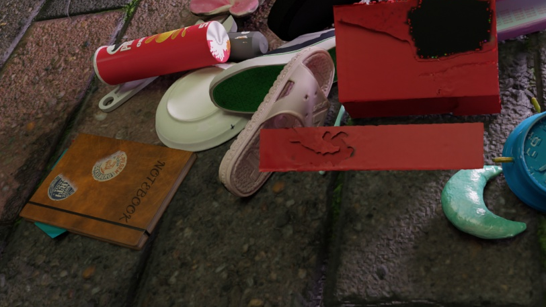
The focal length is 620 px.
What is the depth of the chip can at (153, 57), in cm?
100.5
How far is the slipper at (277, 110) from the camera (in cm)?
84.1
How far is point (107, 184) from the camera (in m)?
0.91
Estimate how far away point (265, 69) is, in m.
0.89
